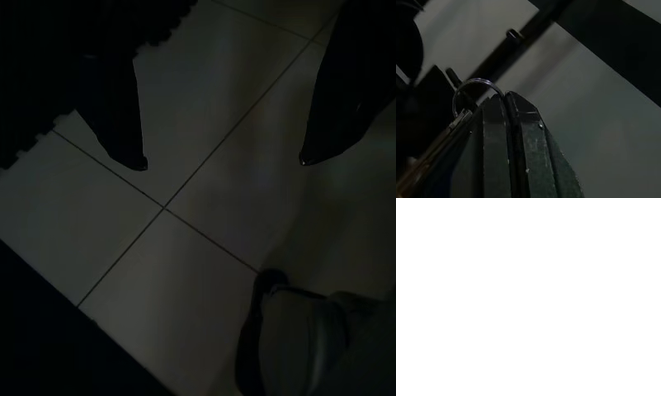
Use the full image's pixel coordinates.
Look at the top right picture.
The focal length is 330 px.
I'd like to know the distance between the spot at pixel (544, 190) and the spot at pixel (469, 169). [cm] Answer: ~1.7 centimetres
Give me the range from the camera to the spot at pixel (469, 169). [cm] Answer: ~7.6 centimetres
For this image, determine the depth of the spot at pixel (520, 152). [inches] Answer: ~3.2 inches
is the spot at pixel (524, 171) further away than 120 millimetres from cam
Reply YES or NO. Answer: NO
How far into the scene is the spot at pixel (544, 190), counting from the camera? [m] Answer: ~0.073 metres
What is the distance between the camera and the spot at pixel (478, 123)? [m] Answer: ~0.087 metres
